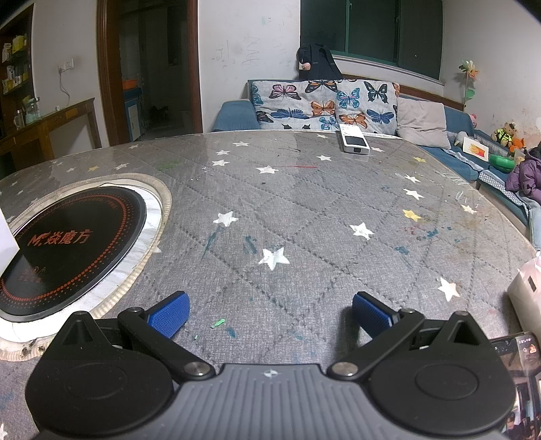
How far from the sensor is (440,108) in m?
1.68

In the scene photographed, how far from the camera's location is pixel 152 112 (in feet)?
10.90

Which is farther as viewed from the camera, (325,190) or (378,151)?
(378,151)

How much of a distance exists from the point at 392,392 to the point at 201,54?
2.06m

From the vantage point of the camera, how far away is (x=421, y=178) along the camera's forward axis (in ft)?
1.09

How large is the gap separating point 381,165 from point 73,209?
0.46 metres

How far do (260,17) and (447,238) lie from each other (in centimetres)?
199.9

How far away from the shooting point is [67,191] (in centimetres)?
30.7

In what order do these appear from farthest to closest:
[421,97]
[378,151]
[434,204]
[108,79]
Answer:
[421,97]
[108,79]
[378,151]
[434,204]

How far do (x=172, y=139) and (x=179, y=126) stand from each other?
3.18 m

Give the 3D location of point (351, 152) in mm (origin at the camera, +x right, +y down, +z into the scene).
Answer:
(138, -137, 395)

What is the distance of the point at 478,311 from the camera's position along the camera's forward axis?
0.14m

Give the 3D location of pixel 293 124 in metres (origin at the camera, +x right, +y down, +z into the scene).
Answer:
(0.157, -0.719, 1.550)

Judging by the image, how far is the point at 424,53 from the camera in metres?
2.08

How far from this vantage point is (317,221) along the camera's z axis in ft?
0.76

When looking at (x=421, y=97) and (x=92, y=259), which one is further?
(x=421, y=97)

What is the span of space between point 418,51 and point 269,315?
350.0 cm

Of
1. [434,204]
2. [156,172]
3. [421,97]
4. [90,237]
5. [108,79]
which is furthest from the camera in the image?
[421,97]

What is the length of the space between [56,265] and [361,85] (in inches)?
78.84

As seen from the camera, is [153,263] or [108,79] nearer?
[153,263]

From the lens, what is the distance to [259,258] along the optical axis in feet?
0.63

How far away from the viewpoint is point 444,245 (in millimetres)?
203

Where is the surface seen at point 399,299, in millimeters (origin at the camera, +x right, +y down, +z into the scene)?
(91, 47, 156)
